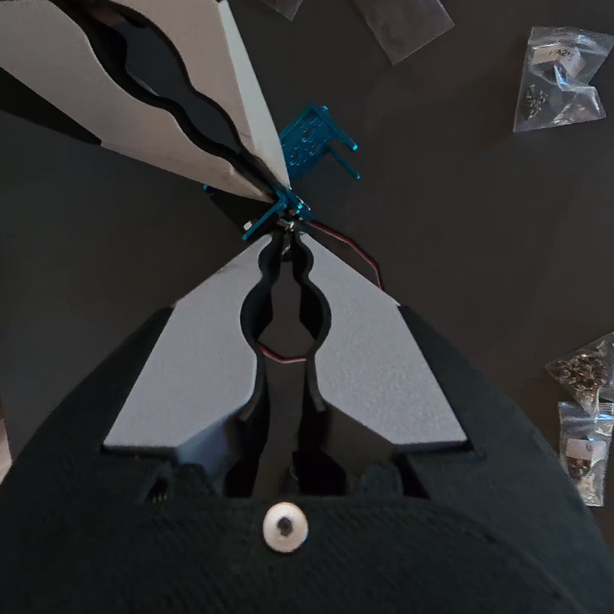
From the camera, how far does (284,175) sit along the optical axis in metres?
0.140

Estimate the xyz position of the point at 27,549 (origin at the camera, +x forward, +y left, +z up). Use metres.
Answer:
(0.054, 0.039, -0.033)

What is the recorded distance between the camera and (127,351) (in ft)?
0.272

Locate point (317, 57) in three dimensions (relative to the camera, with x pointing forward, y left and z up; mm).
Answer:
(191, -5, 139)

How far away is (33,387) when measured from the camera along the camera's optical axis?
0.197 meters

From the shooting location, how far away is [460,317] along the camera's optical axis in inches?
8.70

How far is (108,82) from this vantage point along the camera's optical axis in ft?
0.346

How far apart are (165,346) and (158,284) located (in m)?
0.126

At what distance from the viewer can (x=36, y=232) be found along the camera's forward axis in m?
0.186

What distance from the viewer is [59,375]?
198mm

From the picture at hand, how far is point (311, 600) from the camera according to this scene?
48 millimetres

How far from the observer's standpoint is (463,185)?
210 millimetres

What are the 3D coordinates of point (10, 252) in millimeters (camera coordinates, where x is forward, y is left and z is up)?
(186, 156, 30)

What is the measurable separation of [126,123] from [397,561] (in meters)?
0.131
